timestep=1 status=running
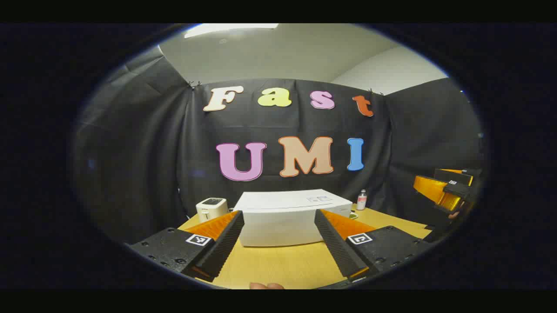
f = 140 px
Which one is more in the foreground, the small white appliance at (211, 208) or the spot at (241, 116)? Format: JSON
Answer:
{"value": "small white appliance at (211, 208)"}
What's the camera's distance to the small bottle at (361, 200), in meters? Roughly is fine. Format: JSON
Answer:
{"value_m": 0.65}
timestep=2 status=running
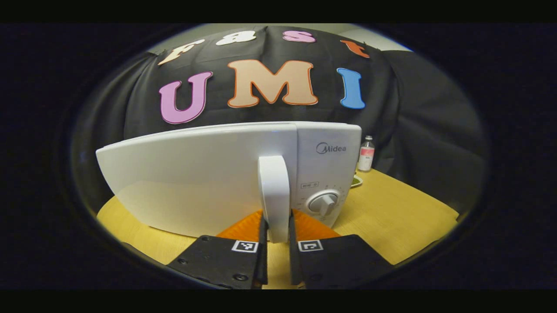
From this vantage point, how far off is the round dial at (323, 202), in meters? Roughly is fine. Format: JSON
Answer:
{"value_m": 0.14}
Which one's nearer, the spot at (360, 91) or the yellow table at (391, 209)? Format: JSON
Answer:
{"value": "yellow table at (391, 209)"}
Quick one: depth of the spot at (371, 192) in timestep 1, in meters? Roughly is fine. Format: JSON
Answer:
{"value_m": 0.70}
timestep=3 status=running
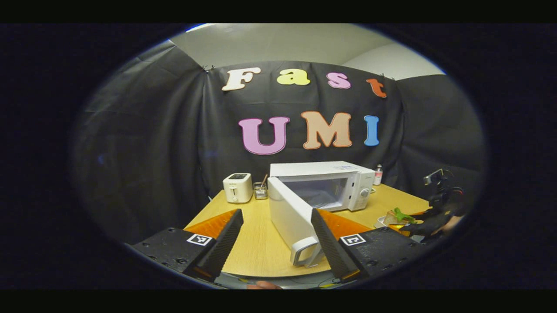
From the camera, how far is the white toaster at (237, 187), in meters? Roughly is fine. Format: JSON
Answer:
{"value_m": 0.66}
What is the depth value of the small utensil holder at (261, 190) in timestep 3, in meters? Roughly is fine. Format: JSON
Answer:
{"value_m": 0.76}
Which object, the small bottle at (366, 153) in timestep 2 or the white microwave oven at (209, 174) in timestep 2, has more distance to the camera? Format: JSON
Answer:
{"value": "small bottle"}
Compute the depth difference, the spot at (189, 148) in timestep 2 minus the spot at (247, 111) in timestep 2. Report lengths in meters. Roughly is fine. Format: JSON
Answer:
{"value_m": -0.39}
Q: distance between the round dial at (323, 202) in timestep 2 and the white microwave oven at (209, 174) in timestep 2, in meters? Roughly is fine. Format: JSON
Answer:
{"value_m": 0.12}
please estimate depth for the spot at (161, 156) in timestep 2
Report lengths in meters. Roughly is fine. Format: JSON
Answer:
{"value_m": 0.11}
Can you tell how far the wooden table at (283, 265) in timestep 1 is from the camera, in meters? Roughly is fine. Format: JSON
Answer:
{"value_m": 0.25}
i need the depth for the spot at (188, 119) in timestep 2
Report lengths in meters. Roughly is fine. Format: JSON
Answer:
{"value_m": 0.48}
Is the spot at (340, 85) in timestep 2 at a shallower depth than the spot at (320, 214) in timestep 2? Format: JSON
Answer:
{"value": false}
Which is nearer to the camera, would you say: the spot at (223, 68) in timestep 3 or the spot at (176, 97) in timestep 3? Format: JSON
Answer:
{"value": "spot at (176, 97) in timestep 3"}
